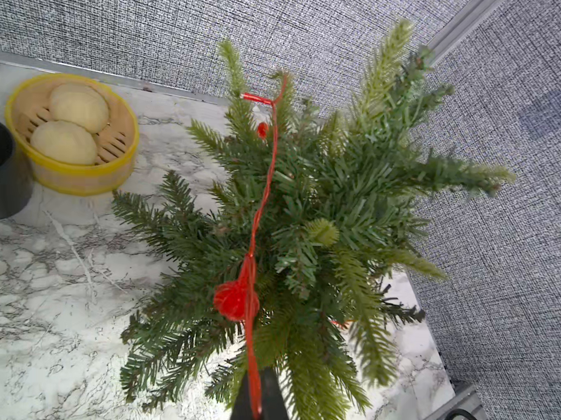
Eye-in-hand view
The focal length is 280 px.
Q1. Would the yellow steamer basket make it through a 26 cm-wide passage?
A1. Yes.

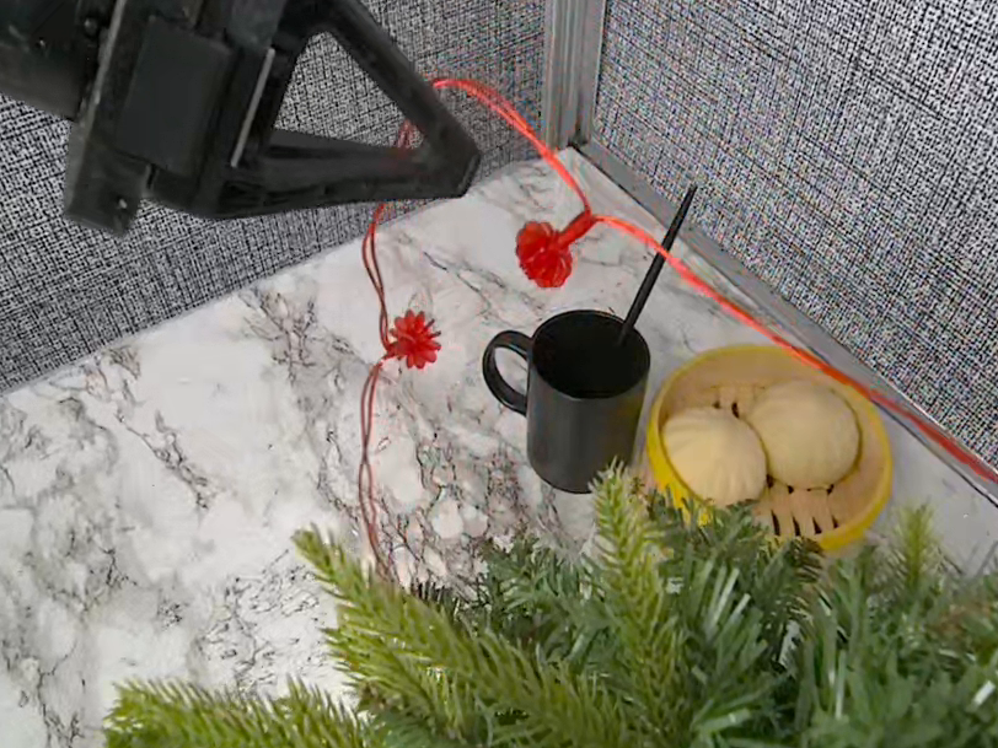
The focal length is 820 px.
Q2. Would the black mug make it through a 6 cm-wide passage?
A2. No.

